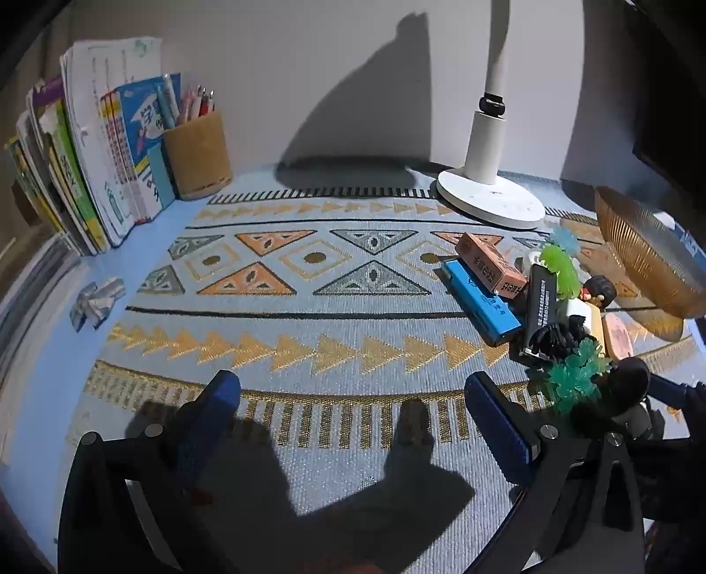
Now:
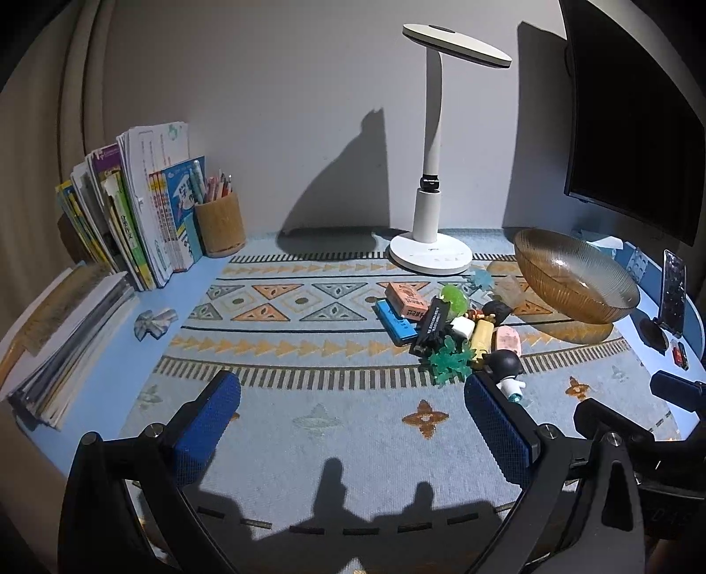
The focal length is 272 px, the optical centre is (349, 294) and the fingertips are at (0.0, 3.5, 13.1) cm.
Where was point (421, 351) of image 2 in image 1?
[531, 357]
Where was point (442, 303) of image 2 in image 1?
[547, 273]
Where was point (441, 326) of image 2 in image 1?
[558, 316]
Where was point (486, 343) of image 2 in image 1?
[601, 340]
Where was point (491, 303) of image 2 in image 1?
[597, 280]
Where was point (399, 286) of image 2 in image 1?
[479, 239]
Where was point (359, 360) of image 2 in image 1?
[432, 377]
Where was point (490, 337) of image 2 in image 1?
[601, 331]
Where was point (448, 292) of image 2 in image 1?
[553, 257]
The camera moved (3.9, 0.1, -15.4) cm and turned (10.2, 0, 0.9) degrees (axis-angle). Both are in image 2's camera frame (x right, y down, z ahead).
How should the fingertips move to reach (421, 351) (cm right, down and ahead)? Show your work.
Same point in image 1: (531, 357)
Lens distortion: too large to triangulate
Depth ≈ 28.9 cm
Right of the camera ≈ 8.0 cm
Down from the camera ≈ 6.3 cm
From the fingertips = (right, down, depth) − fingertips = (8.0, 6.3, 28.9) − (0.0, 3.5, 13.1) = (8.0, 2.8, 15.8) cm
Is that point where the fingertips would close? no
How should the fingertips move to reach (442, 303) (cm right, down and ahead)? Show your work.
Same point in image 1: (547, 273)
Lens distortion: too large to triangulate
Depth ≈ 32.6 cm
Right of the camera ≈ 11.6 cm
Down from the camera ≈ 1.1 cm
From the fingertips = (right, down, depth) − fingertips = (11.6, 1.1, 32.6) − (0.0, 3.5, 13.1) = (11.6, -2.4, 19.5) cm
Is that point where the fingertips would close? no
